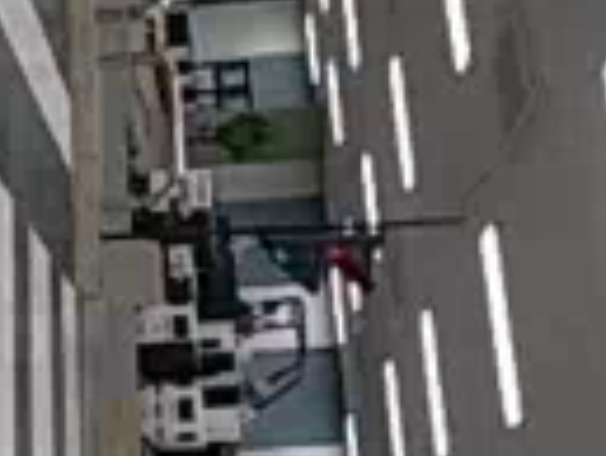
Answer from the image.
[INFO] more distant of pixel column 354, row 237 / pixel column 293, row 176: pixel column 293, row 176
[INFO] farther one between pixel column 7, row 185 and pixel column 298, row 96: pixel column 298, row 96
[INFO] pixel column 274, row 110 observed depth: 14.2 m
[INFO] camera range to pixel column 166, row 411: 9.2 m
